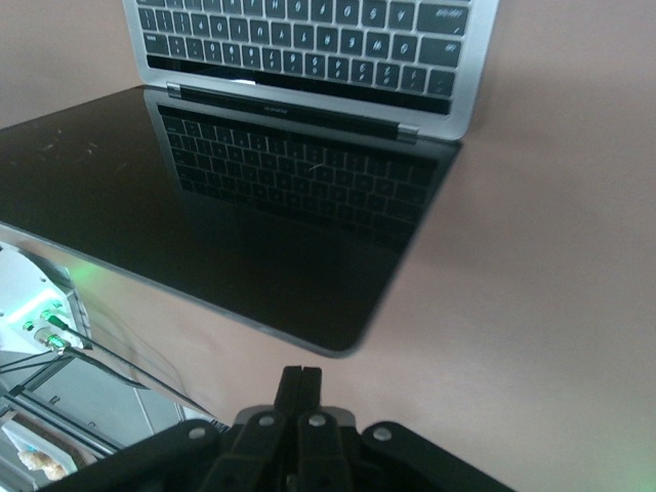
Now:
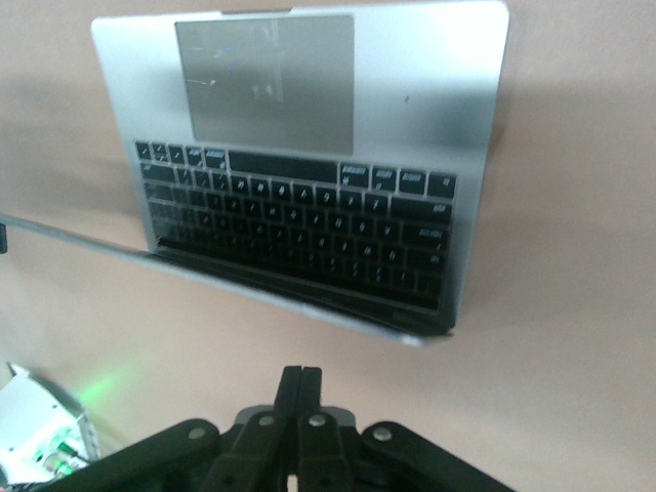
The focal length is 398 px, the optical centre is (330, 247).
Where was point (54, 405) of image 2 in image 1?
[43, 279]
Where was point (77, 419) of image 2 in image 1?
[67, 295]
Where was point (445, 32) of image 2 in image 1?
out of view
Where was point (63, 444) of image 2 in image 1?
[53, 317]
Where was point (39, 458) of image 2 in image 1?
[30, 328]
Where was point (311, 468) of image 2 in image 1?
on the gripper
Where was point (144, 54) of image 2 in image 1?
out of view
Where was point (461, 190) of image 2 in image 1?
out of view
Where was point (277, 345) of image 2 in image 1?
hidden
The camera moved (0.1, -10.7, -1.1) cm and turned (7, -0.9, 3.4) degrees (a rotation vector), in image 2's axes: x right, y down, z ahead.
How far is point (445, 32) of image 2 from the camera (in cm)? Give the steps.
Match in image 1: out of view, so can't triangulate
Depth ≈ 21.1 cm
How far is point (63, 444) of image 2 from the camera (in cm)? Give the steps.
Match in image 1: (53, 317)
Lens distortion: small
With the camera's turn undone = (53, 317) rotated by (-7, 0.9, -3.4) degrees = (60, 384)
Disparity in y = 384 − 444 = -60 px
Pixels from centre = 384 − 247 = 137 px
Depth = (focal length × move down − pixels from centre × move ahead) ÷ disparity = (398 × (-10.7) − 137 × (-1.1)) ÷ (-60) = (-4258.6 − (-150.7)) ÷ (-60) = -4107.9 ÷ (-60) = 68.5 cm
